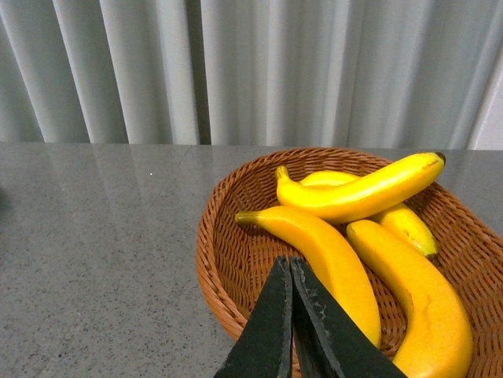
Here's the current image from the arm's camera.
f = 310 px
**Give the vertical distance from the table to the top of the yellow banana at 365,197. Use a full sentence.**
The top of the yellow banana at 365,197 is 10 centimetres above the table.

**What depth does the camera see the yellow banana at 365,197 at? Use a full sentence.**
The camera's distance to the yellow banana at 365,197 comes out to 32 centimetres.

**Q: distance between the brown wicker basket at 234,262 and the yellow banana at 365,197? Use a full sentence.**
A straight line from the brown wicker basket at 234,262 to the yellow banana at 365,197 would be 15 centimetres long.

